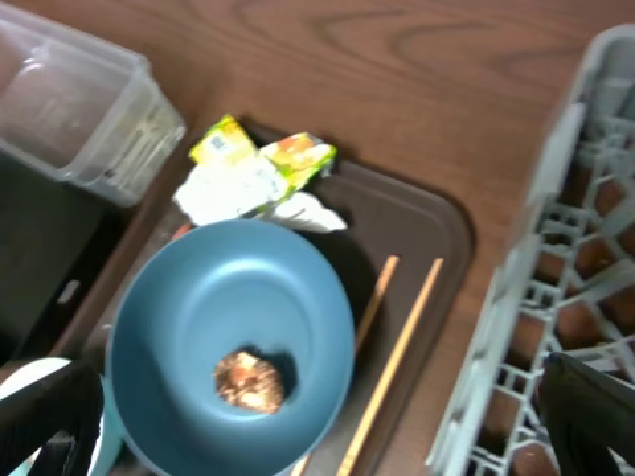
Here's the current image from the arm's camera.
which farther the spot at column 449, row 279 or the spot at column 184, row 168: spot at column 184, row 168
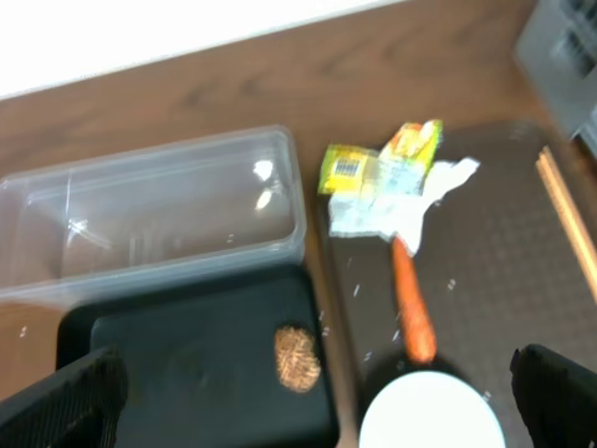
which farther the spot at column 333, row 259 or the spot at column 131, row 70: spot at column 131, row 70
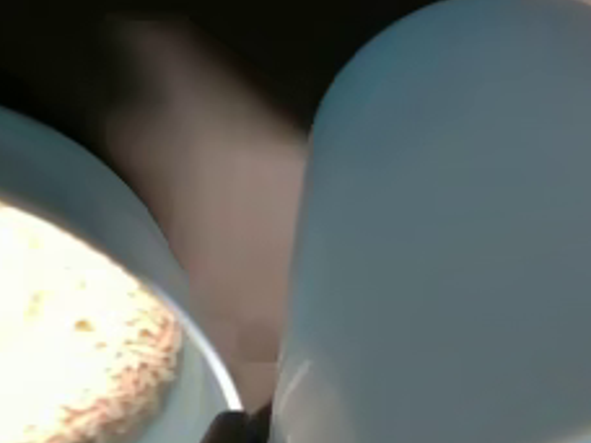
which farther the spot at column 467, row 252 or the spot at column 45, row 143: spot at column 45, row 143
